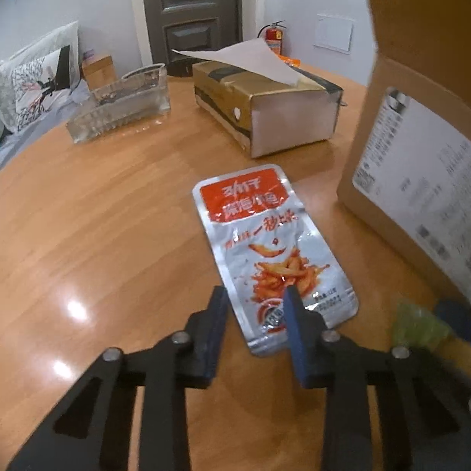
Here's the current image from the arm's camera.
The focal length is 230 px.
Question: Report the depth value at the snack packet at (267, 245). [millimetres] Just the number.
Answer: 137

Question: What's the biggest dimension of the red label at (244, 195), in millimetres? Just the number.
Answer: 58

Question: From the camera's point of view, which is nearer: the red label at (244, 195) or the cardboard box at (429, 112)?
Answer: cardboard box

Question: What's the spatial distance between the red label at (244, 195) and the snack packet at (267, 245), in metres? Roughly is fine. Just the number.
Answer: 0.04

